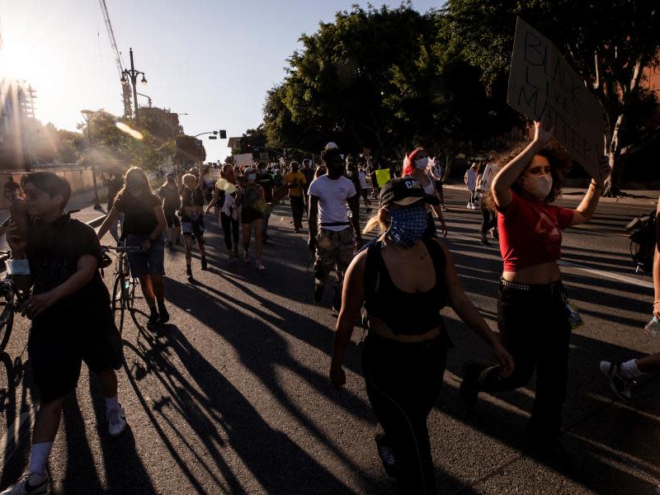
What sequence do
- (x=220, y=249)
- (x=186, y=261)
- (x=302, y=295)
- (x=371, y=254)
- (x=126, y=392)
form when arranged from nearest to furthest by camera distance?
(x=371, y=254) → (x=126, y=392) → (x=302, y=295) → (x=186, y=261) → (x=220, y=249)

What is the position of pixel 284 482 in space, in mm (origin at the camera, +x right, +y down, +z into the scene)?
(-279, 1432, 2796)

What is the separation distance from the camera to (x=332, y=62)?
39406mm

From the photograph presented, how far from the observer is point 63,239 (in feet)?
9.21

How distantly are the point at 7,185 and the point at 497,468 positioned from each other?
7.34 meters

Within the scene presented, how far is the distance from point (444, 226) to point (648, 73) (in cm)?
2896

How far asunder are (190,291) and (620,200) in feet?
56.5

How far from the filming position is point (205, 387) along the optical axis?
13.4ft

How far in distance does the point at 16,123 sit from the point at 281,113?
2667 centimetres

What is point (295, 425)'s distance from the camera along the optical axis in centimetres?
341

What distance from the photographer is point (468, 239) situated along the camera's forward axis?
10.4 meters

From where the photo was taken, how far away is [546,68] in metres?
2.46

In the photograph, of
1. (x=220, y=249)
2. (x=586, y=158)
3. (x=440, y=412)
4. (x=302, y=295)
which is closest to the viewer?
(x=586, y=158)

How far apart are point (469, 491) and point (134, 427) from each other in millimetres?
2450

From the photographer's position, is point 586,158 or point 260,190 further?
point 260,190

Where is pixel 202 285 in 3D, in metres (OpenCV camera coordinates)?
(-2.11, 0.62, 7.62)

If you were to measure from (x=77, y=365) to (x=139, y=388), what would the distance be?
1.34m

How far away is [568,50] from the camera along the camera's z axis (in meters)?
17.0

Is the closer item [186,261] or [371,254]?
[371,254]

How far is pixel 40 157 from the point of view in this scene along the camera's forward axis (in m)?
71.9

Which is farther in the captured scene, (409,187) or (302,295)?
(302,295)

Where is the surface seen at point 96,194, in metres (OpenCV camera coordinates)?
(-11.86, -2.70, 23.39)

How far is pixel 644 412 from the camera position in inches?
128
